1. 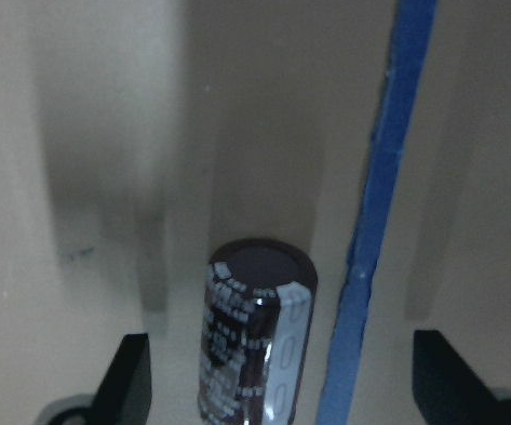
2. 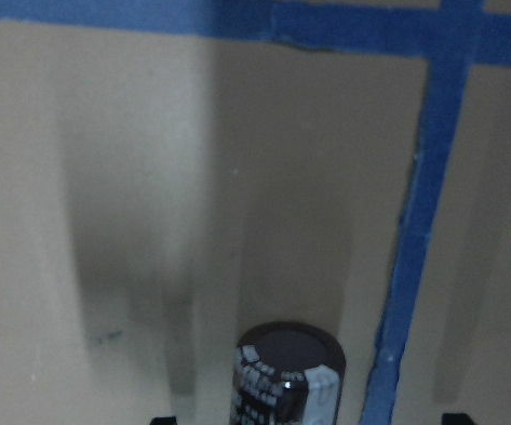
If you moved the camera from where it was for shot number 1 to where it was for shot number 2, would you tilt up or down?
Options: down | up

up

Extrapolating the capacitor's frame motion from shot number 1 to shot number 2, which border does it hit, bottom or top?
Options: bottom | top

bottom

